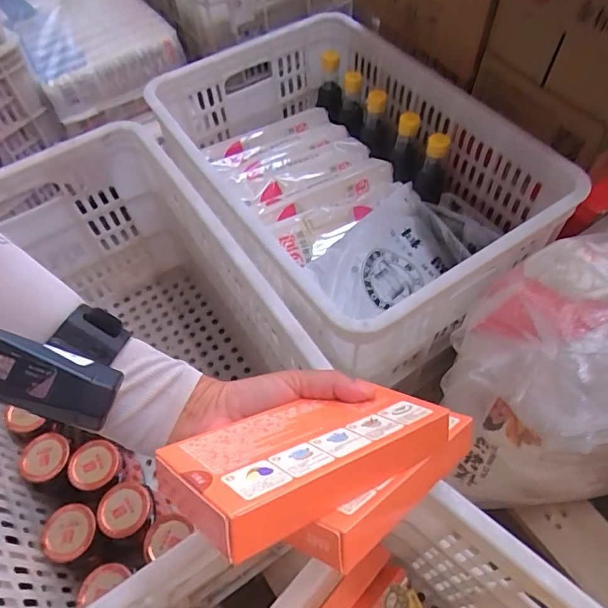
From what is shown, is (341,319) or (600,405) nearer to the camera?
(600,405)

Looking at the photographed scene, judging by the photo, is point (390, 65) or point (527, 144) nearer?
point (527, 144)

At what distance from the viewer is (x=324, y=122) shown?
0.81 meters

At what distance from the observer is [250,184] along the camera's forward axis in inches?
29.56

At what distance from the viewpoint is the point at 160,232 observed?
82.1 centimetres

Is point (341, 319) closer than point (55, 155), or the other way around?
point (341, 319)

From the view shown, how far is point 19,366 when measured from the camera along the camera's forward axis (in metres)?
0.24

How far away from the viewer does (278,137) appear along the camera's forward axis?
31.82 inches

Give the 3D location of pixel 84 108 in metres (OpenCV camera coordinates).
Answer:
(-0.409, -0.364, 0.910)

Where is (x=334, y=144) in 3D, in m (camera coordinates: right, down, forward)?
(0.050, -0.255, 0.781)

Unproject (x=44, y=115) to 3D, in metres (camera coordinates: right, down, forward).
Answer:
(-0.474, -0.345, 0.893)

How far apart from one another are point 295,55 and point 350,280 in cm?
41.2

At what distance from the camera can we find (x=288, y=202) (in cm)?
72.9

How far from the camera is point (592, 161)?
1.924 feet

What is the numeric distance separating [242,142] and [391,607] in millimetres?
688

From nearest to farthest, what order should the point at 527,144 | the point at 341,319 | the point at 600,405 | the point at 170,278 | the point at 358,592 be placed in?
the point at 600,405 < the point at 341,319 < the point at 358,592 < the point at 527,144 < the point at 170,278

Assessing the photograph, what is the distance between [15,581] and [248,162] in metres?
0.61

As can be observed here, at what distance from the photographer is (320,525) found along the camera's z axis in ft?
0.77

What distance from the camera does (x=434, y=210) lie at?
71.4cm

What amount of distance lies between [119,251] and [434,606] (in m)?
0.69

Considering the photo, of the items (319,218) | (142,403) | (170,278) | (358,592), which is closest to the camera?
(142,403)

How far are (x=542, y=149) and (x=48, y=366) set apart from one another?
0.58m

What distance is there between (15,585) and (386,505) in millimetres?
407
